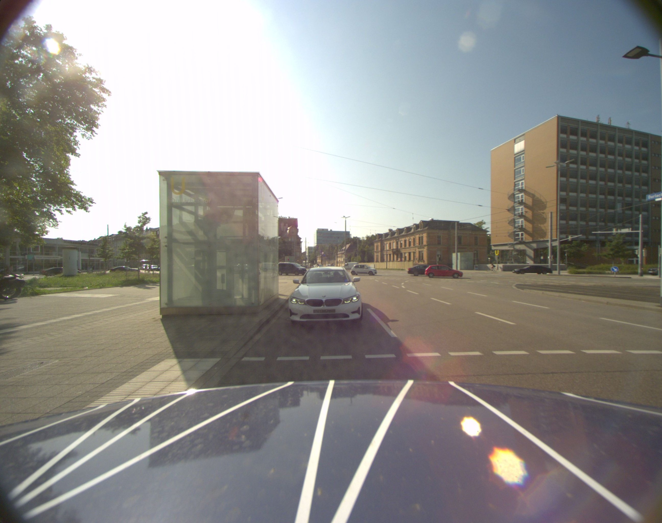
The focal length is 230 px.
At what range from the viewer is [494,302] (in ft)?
31.5

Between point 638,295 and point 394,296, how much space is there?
13.3 m

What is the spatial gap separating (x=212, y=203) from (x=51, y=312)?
279 inches

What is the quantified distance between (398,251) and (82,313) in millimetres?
77810

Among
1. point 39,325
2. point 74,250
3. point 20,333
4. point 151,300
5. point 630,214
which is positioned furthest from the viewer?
point 630,214

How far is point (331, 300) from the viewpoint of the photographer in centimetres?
598

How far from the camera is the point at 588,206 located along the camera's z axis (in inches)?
2394

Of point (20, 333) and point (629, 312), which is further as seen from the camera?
point (629, 312)

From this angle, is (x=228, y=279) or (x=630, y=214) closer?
(x=228, y=279)

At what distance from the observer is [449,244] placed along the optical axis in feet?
211

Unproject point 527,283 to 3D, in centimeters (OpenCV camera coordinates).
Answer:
(1605, 159, 1916)

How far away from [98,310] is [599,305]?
736 inches

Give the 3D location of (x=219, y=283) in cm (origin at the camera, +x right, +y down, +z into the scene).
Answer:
(-325, 55, 669)

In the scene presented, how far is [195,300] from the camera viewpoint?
665 centimetres

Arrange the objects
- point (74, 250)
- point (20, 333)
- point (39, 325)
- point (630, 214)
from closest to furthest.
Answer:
point (20, 333) → point (39, 325) → point (74, 250) → point (630, 214)

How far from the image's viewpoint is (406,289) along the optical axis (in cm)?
1436

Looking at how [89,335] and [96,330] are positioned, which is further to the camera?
[96,330]

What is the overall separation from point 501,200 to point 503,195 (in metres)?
1.64

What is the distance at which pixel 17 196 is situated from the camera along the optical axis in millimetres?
19652

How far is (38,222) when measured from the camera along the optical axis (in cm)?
2153

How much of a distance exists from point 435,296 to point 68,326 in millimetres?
13096

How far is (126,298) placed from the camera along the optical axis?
10845 millimetres

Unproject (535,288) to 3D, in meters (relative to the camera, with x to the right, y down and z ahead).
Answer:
(13.77, 1.63, 15.75)
